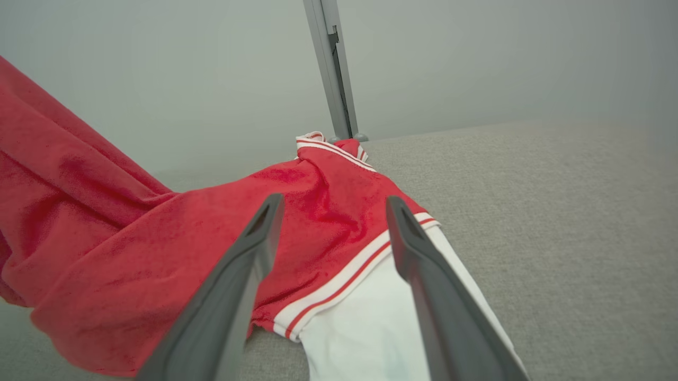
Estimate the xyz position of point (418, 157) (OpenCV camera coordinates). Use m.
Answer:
(0.102, -0.038, 0.330)

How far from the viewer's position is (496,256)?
0.19 metres

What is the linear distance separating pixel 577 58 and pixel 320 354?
0.73 meters

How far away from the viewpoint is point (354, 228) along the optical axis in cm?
22.2

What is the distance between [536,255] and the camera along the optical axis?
7.38 inches

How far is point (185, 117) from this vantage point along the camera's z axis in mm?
735

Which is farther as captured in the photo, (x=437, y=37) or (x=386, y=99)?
(x=386, y=99)

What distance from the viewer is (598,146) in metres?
0.28

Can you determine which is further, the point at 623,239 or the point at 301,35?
the point at 301,35

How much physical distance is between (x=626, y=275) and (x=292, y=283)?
0.23 meters

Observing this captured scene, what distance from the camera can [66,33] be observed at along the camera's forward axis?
626mm

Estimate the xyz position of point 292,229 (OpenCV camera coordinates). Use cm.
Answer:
(-3.6, 3.3, 20.3)

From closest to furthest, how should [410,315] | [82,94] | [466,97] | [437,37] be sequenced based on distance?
1. [410,315]
2. [437,37]
3. [466,97]
4. [82,94]

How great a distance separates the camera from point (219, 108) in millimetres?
706

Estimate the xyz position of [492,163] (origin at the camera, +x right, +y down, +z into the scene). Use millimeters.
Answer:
(173, -27, 287)

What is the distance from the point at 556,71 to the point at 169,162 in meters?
1.08

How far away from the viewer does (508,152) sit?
0.994ft

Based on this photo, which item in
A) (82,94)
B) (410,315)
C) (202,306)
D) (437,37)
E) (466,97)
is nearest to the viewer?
(202,306)

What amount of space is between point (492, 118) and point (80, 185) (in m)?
0.73

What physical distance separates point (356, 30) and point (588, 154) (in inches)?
18.56

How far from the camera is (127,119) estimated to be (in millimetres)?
765

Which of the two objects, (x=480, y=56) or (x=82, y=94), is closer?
(x=480, y=56)

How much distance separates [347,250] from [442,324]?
0.496 ft
